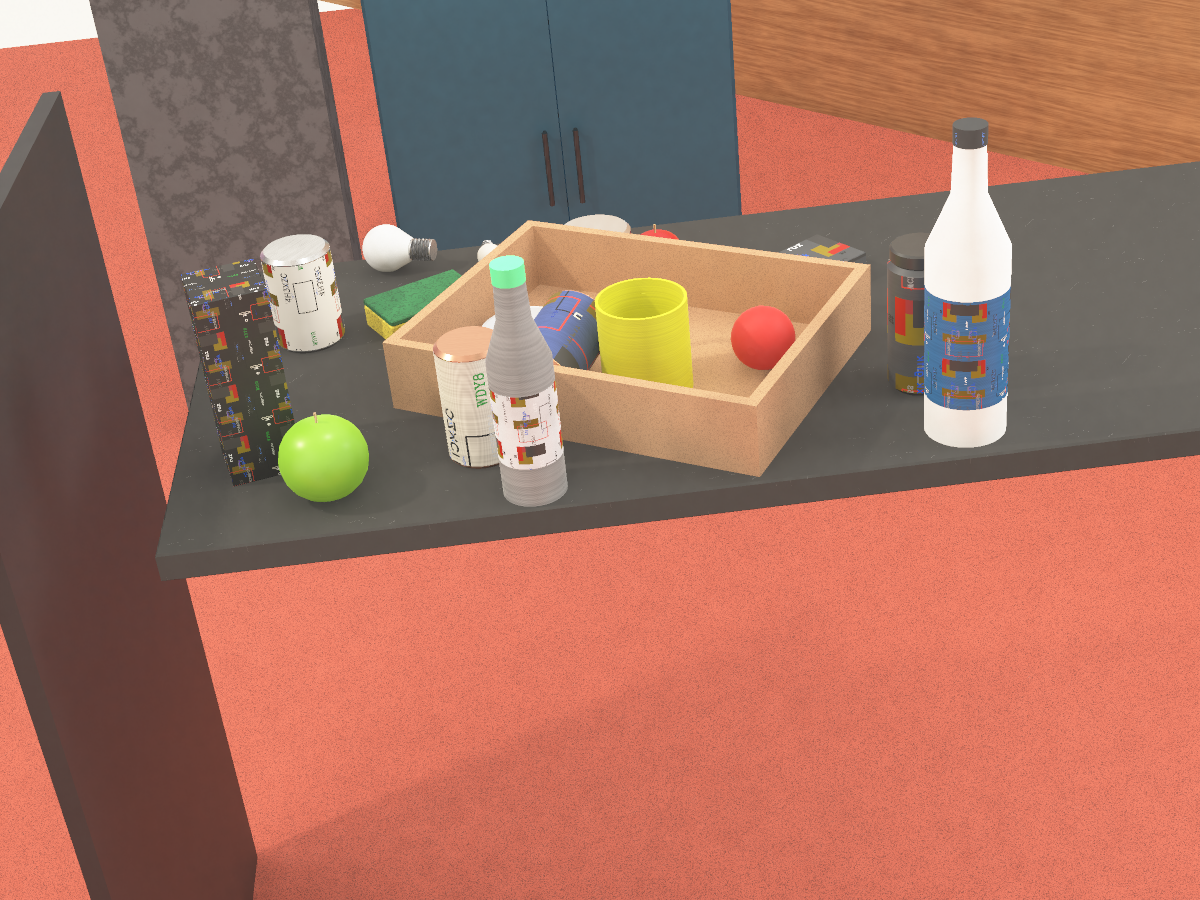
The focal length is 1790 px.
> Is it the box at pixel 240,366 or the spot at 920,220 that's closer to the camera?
It's the box at pixel 240,366.
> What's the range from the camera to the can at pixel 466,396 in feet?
It's roughly 5.4 feet from the lens.
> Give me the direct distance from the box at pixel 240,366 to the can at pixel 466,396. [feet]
About 0.7 feet, straight-line.
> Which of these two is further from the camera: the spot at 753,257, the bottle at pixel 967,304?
The spot at 753,257 lies farther out.
